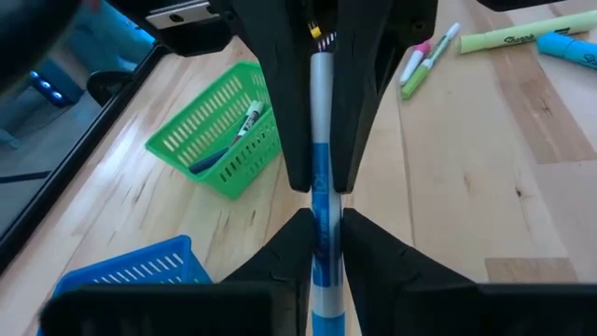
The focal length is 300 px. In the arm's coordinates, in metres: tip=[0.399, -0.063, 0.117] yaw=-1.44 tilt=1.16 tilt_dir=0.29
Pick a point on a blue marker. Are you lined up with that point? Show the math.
Blue marker: pixel (326, 301)
Going straight down, the gripper lands at: (328, 223)
Offset right in the picture ~ -0.004 m
Offset up in the picture ~ -0.025 m
Picture right, in the arm's axes = (cos(yaw), sin(yaw)) = (cos(-1.44), sin(-1.44)) = (0.130, -0.991)
Picture up, in the arm's axes = (-sin(yaw), cos(yaw)) = (0.991, 0.130)
Move = offset right * picture right + offset up * picture up = -0.004 * (0.130, -0.991) + (-0.025) * (0.991, 0.130) = (-0.025, 0.001) m
Goal = tip + move = (0.399, -0.063) + (-0.025, 0.001) = (0.374, -0.062) m
Distance to move = sqrt((-0.025)**2 + 0.001**2) = 0.025 m
Lined up (within 0.02 m)? 0.025 >= 0.02, so no
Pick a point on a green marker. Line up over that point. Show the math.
Green marker: pixel (411, 85)
Going straight down, the gripper lands at: (328, 223)
Offset right in the picture ~ 0.076 m
Offset up in the picture ~ 0.220 m
Picture right, in the arm's axes = (cos(yaw), sin(yaw)) = (cos(-1.44), sin(-1.44)) = (0.130, -0.991)
Picture up, in the arm's axes = (-sin(yaw), cos(yaw)) = (0.991, 0.130)
Move = offset right * picture right + offset up * picture up = 0.076 * (0.130, -0.991) + 0.220 * (0.991, 0.130) = (0.228, -0.047) m
Goal = tip + move = (0.399, -0.063) + (0.228, -0.047) = (0.627, -0.110) m
Distance to move = sqrt(0.228**2 + (-0.047)**2) = 0.233 m
Lined up before moving (within 0.02 m)? 0.233 >= 0.02, so no
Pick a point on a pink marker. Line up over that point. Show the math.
Pink marker: pixel (415, 61)
Going straight down, the gripper lands at: (328, 223)
Offset right in the picture ~ 0.090 m
Offset up in the picture ~ 0.256 m
Picture right, in the arm's axes = (cos(yaw), sin(yaw)) = (cos(-1.44), sin(-1.44)) = (0.130, -0.991)
Picture up, in the arm's axes = (-sin(yaw), cos(yaw)) = (0.991, 0.130)
Move = offset right * picture right + offset up * picture up = 0.090 * (0.130, -0.991) + 0.256 * (0.991, 0.130) = (0.265, -0.056) m
Goal = tip + move = (0.399, -0.063) + (0.265, -0.056) = (0.664, -0.119) m
Distance to move = sqrt(0.265**2 + (-0.056)**2) = 0.271 m
Lined up before moving (within 0.02 m)? 0.271 >= 0.02, so no
